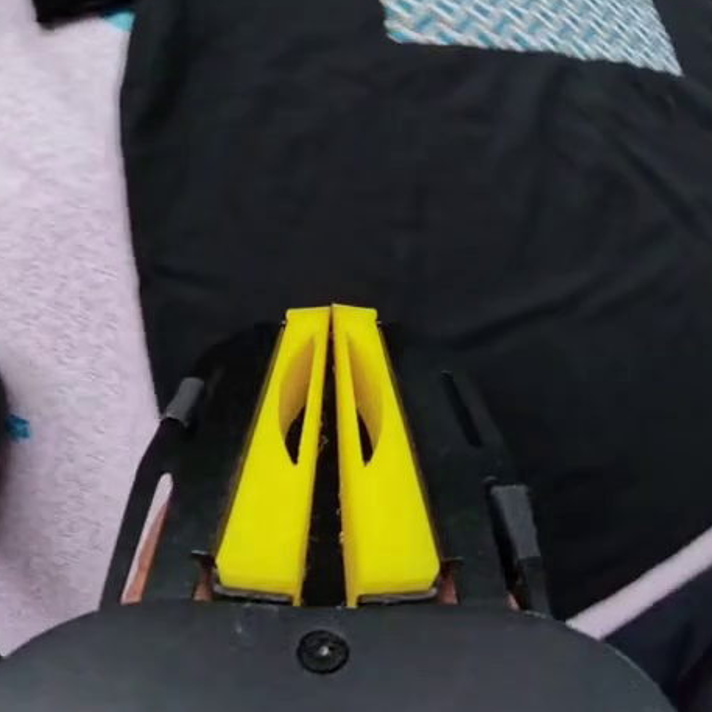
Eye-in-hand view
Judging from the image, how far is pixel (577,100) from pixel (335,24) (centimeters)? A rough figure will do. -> 21 centimeters
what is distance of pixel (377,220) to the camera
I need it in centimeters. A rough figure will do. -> 28 centimeters
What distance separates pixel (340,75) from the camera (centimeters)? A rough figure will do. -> 27 centimeters
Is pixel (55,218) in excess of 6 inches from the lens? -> Yes
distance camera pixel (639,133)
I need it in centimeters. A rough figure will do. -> 33 centimeters
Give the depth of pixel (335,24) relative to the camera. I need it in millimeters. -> 268 millimeters
